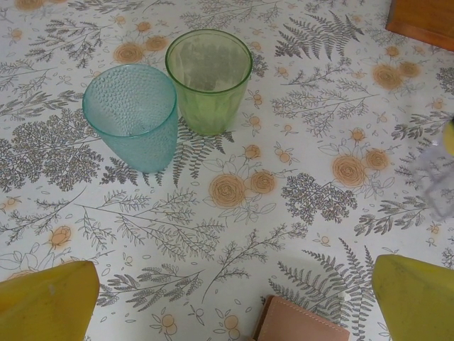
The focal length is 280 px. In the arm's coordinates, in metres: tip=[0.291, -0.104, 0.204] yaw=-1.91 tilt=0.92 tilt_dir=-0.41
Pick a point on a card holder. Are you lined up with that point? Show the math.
Card holder: at (301, 323)
Where the gripper would land if lowered straight down: (217, 297)
Error right in the picture ≈ 0.074 m
Error up in the picture ≈ -0.024 m
Picture right, in the arm's axes = (cos(yaw), sin(yaw)) = (cos(-1.91), sin(-1.91)) = (-0.333, -0.943)
Picture up, in the arm's axes = (-sin(yaw), cos(yaw)) = (0.943, -0.333)
Move = error right * picture right + error up * picture up = 0.074 * (-0.333, -0.943) + (-0.024) * (0.943, -0.333) = (-0.047, -0.062) m
New position = tip + move = (0.291, -0.104) + (-0.047, -0.062) = (0.244, -0.166) m
Length of the move = sqrt((-0.047)^2 + (-0.062)^2) = 0.078 m
Lined up (within 0.02 m)? 0.078 >= 0.02, so no
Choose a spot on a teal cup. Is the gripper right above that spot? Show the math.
Teal cup: at (131, 117)
Where the gripper would land if lowered straight down: (217, 297)
Error right in the picture ≈ -0.094 m
Error up in the picture ≈ 0.174 m
Picture right, in the arm's axes = (cos(yaw), sin(yaw)) = (cos(-1.91), sin(-1.91)) = (-0.333, -0.943)
Picture up, in the arm's axes = (-sin(yaw), cos(yaw)) = (0.943, -0.333)
Move = error right * picture right + error up * picture up = -0.094 * (-0.333, -0.943) + 0.174 * (0.943, -0.333) = (0.195, 0.031) m
New position = tip + move = (0.291, -0.104) + (0.195, 0.031) = (0.486, -0.073) m
Length of the move = sqrt(0.195^2 + 0.031^2) = 0.197 m
Lined up (within 0.02 m)? 0.197 >= 0.02, so no
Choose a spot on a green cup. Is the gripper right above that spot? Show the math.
Green cup: at (208, 77)
Where the gripper would land if lowered straight down: (217, 297)
Error right in the picture ≈ -0.013 m
Error up in the picture ≈ 0.228 m
Picture right, in the arm's axes = (cos(yaw), sin(yaw)) = (cos(-1.91), sin(-1.91)) = (-0.333, -0.943)
Picture up, in the arm's axes = (-sin(yaw), cos(yaw)) = (0.943, -0.333)
Move = error right * picture right + error up * picture up = -0.013 * (-0.333, -0.943) + 0.228 * (0.943, -0.333) = (0.219, -0.064) m
New position = tip + move = (0.291, -0.104) + (0.219, -0.064) = (0.510, -0.168) m
Length of the move = sqrt(0.219^2 + (-0.064)^2) = 0.228 m
Lined up (within 0.02 m)? 0.228 >= 0.02, so no
